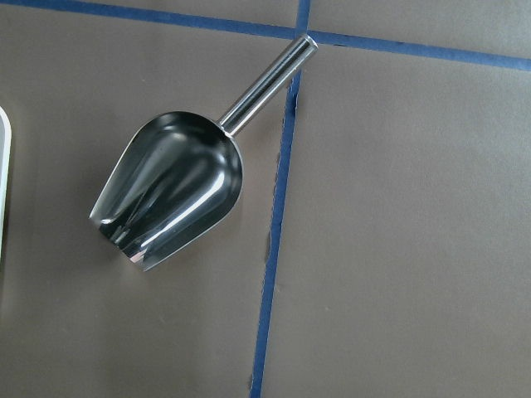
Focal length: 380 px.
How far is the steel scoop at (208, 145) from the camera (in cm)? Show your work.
Actual span: about 23.6 cm
Opposite edges: (112, 242), (313, 41)
Apparent span = sqrt((313 - 112)^2 + (242 - 41)^2) = 284 px
Distance from the camera = focal length * actual span / apparent span = 380 * 23.6 / 284 = 31.6 cm
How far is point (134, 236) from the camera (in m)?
0.330
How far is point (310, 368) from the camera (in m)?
0.360
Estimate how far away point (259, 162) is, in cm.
34.7
